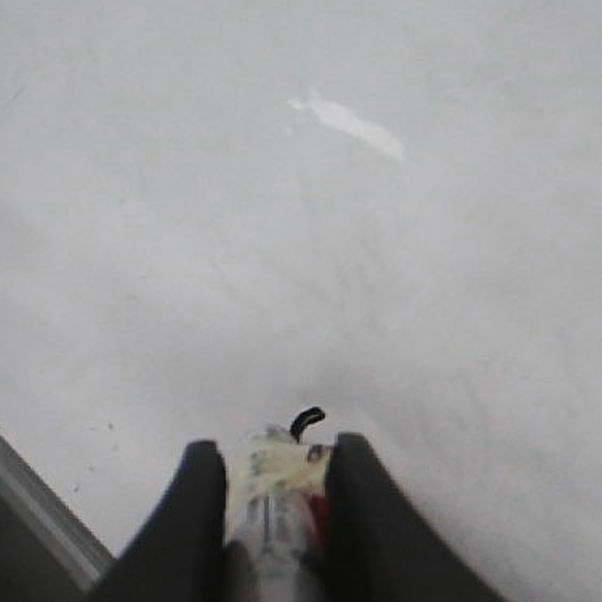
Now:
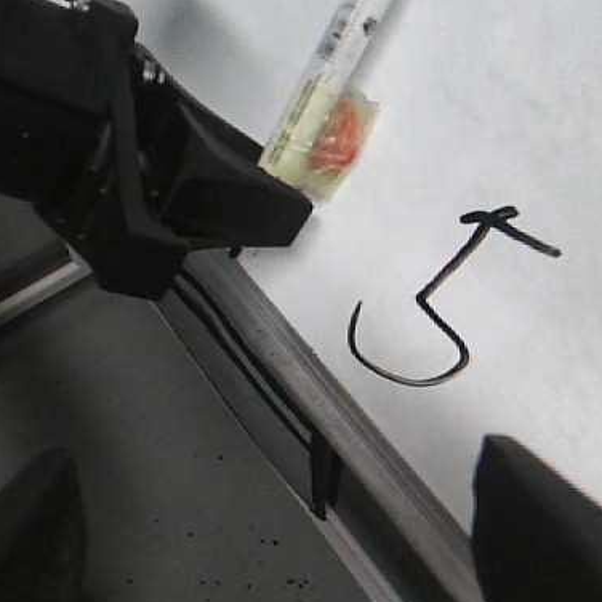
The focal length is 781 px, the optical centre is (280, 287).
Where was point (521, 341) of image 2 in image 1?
hidden
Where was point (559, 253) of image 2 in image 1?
hidden
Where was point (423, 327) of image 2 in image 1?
hidden
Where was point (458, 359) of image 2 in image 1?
hidden
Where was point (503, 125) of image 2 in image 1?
[287, 315]
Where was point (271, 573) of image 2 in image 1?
out of view
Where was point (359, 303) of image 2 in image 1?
hidden
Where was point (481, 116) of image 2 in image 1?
[263, 307]
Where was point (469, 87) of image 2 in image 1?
[245, 277]
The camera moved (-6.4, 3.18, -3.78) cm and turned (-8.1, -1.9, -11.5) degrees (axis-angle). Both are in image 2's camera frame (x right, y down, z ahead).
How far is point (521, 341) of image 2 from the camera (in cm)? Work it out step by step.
Match in image 1: hidden, so can't triangulate
Depth ≈ 26.5 cm
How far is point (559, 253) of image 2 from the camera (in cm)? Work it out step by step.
Match in image 1: hidden, so can't triangulate
Depth ≈ 25.6 cm
